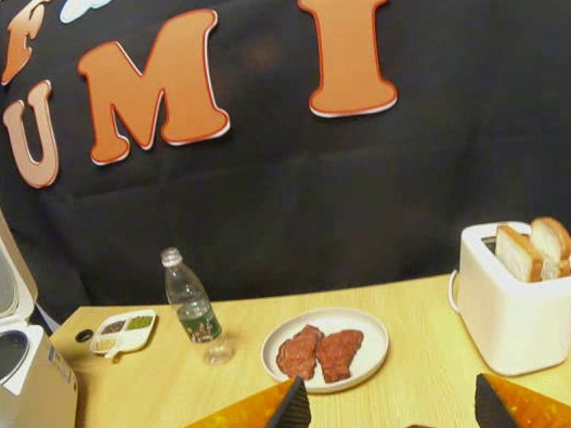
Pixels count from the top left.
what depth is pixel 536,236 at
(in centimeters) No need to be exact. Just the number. 33
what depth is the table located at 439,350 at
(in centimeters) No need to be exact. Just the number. 43
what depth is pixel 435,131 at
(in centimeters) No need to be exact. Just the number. 55
